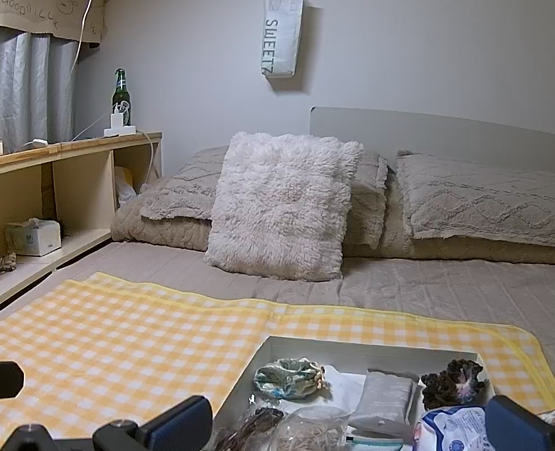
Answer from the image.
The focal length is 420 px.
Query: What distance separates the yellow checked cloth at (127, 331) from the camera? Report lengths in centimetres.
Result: 73.0 cm
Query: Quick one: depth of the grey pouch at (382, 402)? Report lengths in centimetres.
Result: 48.1 cm
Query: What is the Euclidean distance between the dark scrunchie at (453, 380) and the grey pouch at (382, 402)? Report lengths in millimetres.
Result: 95 mm
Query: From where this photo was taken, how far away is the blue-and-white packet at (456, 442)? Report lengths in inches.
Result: 14.1 in
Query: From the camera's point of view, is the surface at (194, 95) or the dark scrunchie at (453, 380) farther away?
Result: the surface at (194, 95)
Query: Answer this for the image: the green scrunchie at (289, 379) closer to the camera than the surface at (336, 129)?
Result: yes
